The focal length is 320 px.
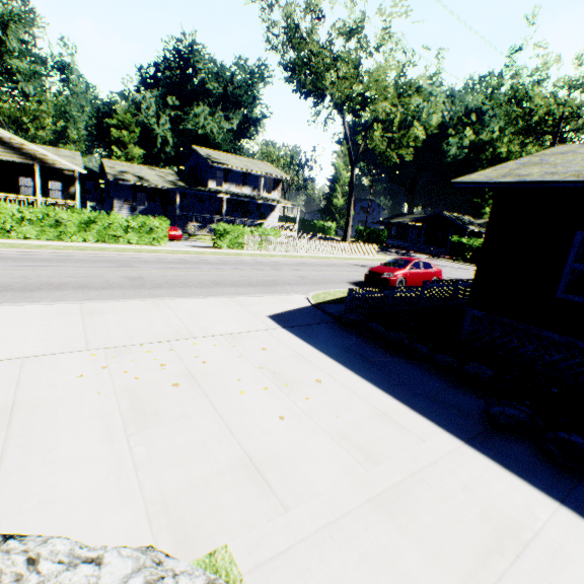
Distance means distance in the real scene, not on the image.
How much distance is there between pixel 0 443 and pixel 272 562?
3571 millimetres

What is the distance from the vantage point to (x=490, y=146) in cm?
6515

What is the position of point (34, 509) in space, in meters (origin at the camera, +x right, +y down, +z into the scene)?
(-2.52, 2.14, 3.23)

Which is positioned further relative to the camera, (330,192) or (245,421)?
(330,192)

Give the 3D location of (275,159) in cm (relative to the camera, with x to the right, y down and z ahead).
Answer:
(-383, -3154, 7823)

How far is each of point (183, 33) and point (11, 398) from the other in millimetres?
65241

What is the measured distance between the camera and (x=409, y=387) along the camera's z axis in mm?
6501

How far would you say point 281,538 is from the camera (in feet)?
10.4

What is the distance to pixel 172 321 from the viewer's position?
8.57 meters

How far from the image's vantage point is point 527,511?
3762 mm

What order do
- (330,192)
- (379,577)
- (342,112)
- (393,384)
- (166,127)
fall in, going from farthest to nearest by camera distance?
1. (330,192)
2. (166,127)
3. (342,112)
4. (393,384)
5. (379,577)

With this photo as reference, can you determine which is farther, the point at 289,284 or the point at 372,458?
the point at 289,284

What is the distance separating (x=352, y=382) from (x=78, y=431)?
4.55 metres

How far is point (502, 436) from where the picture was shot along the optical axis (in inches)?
205

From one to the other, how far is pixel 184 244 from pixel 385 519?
24.2 meters

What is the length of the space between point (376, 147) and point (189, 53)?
41.9 meters

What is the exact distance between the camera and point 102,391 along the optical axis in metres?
5.27

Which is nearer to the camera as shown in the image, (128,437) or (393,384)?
(128,437)

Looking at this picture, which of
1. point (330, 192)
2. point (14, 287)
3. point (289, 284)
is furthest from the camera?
point (330, 192)

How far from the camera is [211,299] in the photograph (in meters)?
11.1

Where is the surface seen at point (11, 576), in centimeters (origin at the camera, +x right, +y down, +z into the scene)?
(-141, 143, 165)

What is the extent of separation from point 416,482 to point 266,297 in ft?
29.0

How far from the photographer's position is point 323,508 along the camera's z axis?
11.6 feet
